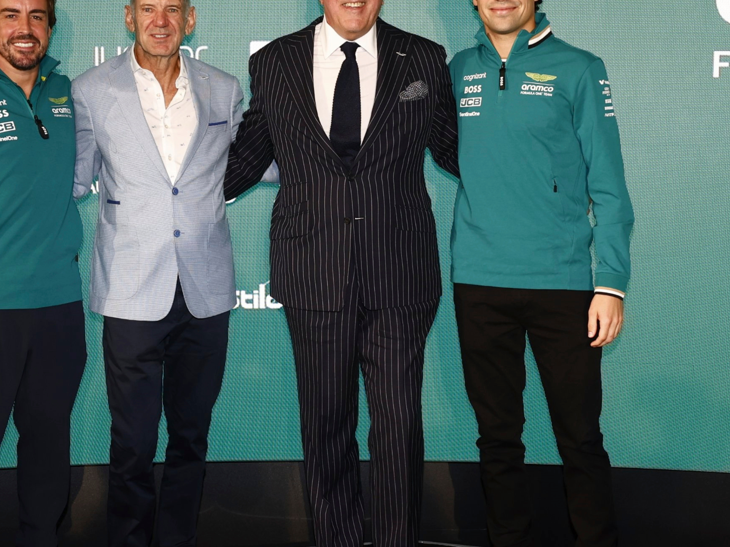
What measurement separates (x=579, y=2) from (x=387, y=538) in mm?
1961

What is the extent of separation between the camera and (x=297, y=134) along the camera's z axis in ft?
8.62

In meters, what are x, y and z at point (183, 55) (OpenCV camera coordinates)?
(-0.58, -0.69, 2.81)

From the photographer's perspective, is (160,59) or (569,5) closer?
(160,59)

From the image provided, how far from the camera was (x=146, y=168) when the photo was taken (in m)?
2.62

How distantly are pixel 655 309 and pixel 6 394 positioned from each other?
7.38 feet

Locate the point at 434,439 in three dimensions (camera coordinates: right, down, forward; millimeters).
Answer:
(259, 627, 3393)

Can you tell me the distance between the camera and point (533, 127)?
257 centimetres

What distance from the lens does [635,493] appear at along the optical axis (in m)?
3.35

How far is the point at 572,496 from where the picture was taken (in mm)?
2673

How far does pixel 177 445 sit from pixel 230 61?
1.37 metres

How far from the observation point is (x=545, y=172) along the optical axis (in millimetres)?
2582

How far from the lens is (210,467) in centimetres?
331

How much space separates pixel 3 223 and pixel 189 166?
56 centimetres

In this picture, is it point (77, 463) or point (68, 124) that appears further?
point (77, 463)

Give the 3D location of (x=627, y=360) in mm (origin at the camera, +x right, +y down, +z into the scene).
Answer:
(957, 318, 3340)

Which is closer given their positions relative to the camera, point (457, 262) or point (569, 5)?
point (457, 262)

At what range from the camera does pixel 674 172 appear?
10.7 ft

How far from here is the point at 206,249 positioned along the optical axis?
8.87ft

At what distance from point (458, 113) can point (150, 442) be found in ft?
4.52

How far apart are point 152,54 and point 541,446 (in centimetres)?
198
